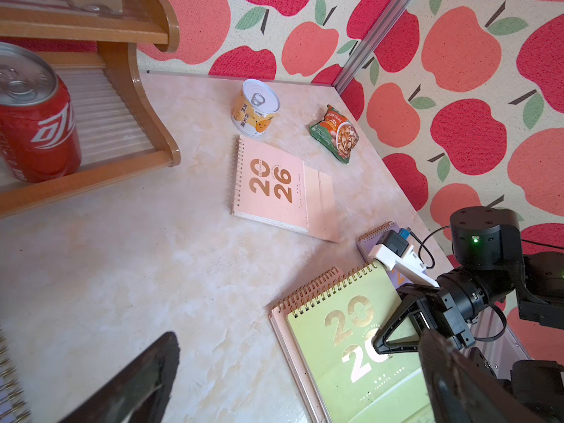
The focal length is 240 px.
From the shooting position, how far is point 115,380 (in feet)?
0.24

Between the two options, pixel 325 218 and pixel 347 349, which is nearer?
pixel 347 349

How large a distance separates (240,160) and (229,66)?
24.6 centimetres

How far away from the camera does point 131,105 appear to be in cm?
34.1

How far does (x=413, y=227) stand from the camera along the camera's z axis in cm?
59.9

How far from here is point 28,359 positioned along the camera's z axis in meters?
0.21

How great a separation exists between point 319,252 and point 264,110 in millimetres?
253

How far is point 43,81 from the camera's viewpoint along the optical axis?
196 millimetres

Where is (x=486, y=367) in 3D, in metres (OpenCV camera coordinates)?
(0.432, 0.307, 0.479)

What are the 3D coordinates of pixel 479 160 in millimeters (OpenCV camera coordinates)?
(498, -121, 566)

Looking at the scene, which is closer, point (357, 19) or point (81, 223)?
point (81, 223)

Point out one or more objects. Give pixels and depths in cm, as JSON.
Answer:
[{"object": "pale pink calendar", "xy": [293, 353], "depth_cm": 30.2}, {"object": "red can", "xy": [23, 117], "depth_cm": 18.8}]

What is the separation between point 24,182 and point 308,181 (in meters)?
0.39

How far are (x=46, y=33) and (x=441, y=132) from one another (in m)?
0.74

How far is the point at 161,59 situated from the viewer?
0.43 metres

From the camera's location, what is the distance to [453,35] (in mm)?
541

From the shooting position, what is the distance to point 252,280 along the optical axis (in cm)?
33.3

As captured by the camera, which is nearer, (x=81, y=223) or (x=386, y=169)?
(x=81, y=223)
